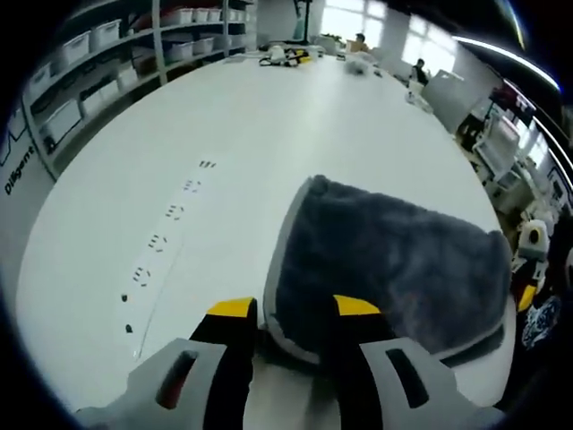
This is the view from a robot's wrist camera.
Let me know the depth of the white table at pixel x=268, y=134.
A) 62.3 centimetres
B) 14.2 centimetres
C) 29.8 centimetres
C
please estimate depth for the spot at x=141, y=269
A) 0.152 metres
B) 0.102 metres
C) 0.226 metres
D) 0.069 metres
A
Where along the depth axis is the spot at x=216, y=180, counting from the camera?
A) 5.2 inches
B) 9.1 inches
B
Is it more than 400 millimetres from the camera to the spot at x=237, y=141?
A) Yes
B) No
B
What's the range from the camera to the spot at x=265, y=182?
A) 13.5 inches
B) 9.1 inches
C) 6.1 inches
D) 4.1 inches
B
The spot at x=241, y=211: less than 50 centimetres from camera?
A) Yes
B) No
A
